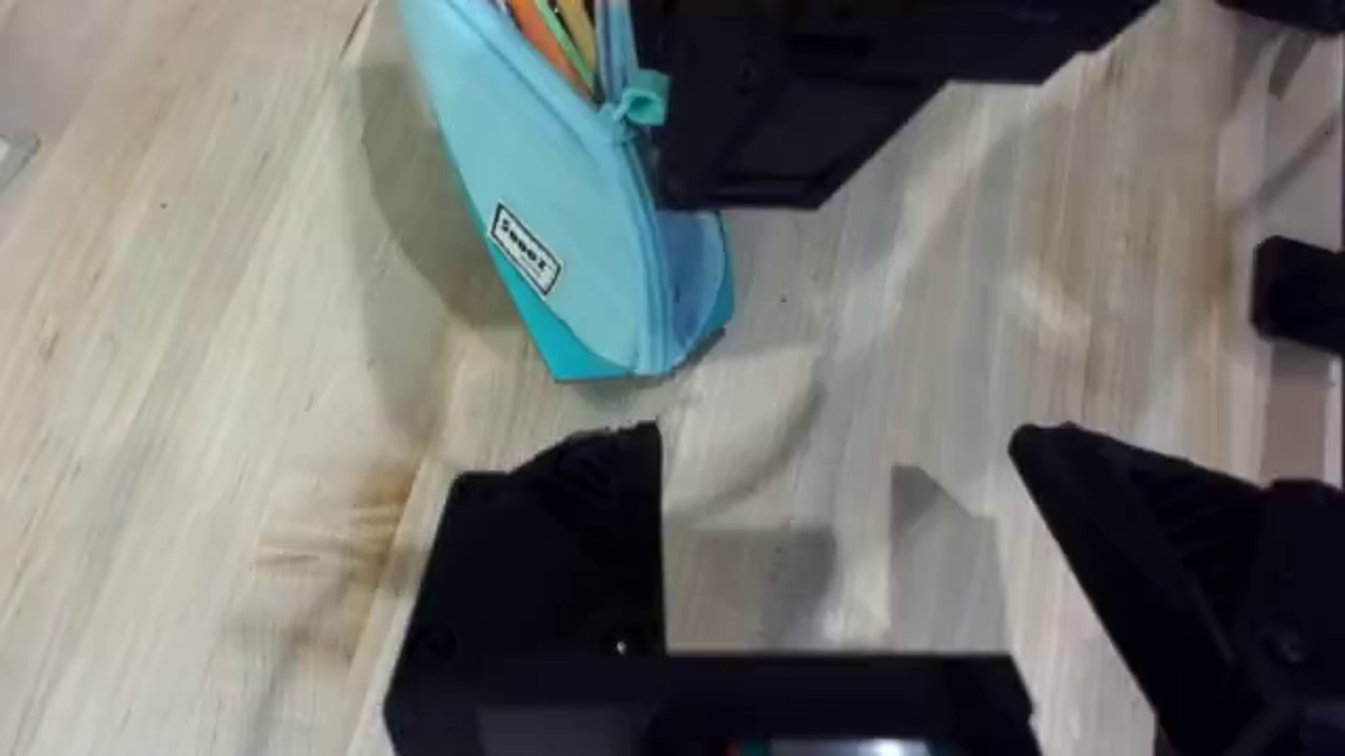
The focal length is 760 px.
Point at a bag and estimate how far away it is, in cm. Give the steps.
Location: (610, 263)
Opposite edges: (528, 42), (657, 375)
Size in the image = sqrt((657 - 528)^2 + (375 - 42)^2) = 357 px
Physical size: about 11.2 cm
Depth = focal length * physical size / size in the image = 760 * 11.2 / 357 = 23.8 cm
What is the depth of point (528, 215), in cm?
25.9
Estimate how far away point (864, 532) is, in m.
0.293
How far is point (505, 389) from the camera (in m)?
0.297
